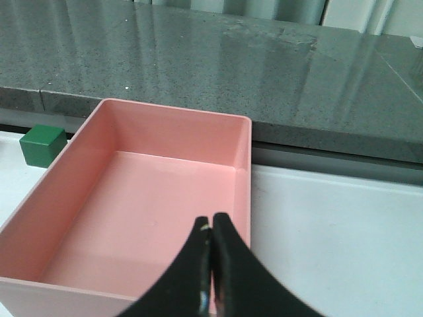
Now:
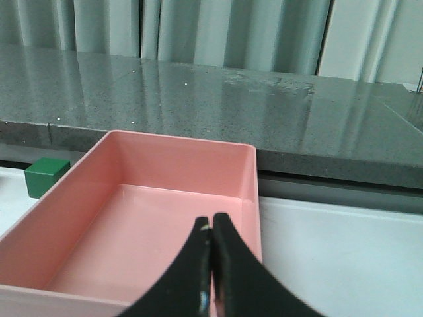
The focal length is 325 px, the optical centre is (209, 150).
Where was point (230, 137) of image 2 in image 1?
[226, 105]
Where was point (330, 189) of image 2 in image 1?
[322, 159]
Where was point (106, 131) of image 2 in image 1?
[99, 99]
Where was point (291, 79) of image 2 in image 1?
[293, 30]
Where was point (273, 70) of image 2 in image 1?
[275, 18]
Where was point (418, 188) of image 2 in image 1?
[408, 161]
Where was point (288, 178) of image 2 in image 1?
[282, 148]
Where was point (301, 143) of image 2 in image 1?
[298, 114]
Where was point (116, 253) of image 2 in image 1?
[114, 225]
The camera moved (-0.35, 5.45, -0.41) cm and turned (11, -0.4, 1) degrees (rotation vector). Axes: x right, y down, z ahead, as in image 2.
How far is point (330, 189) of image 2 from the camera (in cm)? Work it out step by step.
In image 1: (322, 159)
Lens distortion: small
Without the rotation = (322, 159) rotated by (-11, 0.4, -1) degrees = (328, 221)
Disparity in y = 221 - 189 = 32 px
Pixels from centre = 221 - 150 = 71 px
Depth = (focal length * move down - pixels from centre * move ahead) / disparity = (325 * 5.45 - 71 * (-0.41)) / 32 = (1771.25 - (-29.11)) / 32 = 1800.36 / 32 = 56.3 cm
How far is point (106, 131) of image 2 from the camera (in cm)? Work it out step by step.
In image 1: (99, 99)
Lens distortion: small
Without the rotation = (99, 99) rotated by (-11, 0.4, -1) degrees = (102, 164)
Disparity in y = 164 - 131 = 33 px
Pixels from centre = 164 - 150 = 14 px
Depth = (focal length * move down - pixels from centre * move ahead) / disparity = (325 * 5.45 - 14 * (-0.41)) / 33 = (1771.25 - (-5.74)) / 33 = 1776.99 / 33 = 53.8 cm
